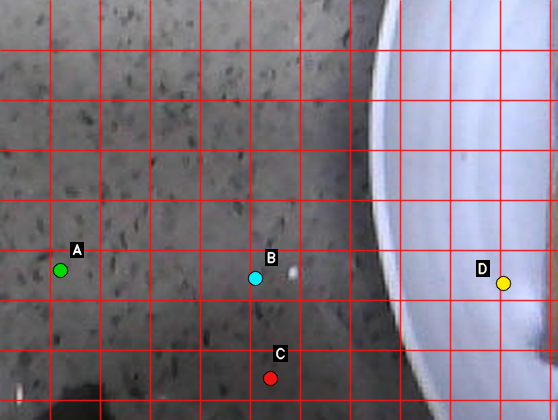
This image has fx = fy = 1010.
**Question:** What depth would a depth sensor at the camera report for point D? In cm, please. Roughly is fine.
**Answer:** 22

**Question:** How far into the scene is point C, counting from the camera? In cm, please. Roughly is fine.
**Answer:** 22

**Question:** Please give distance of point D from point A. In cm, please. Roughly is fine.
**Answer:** 9

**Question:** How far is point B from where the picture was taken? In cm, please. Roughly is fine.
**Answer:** 22

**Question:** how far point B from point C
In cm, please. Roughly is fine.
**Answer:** 2

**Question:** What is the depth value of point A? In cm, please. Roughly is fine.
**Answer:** 21

